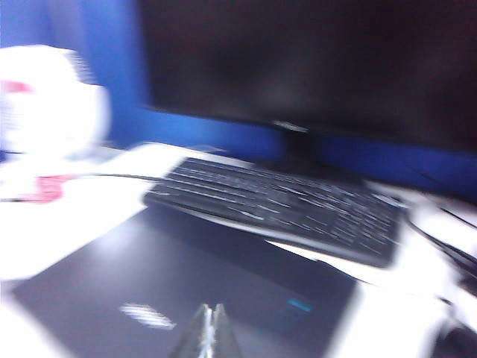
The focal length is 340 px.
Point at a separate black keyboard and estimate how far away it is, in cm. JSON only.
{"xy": [341, 220], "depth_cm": 50.9}
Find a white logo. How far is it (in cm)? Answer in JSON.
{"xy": [143, 313], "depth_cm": 36.4}
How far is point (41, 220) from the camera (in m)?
0.55
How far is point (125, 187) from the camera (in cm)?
65.3
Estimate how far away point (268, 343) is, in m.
0.33
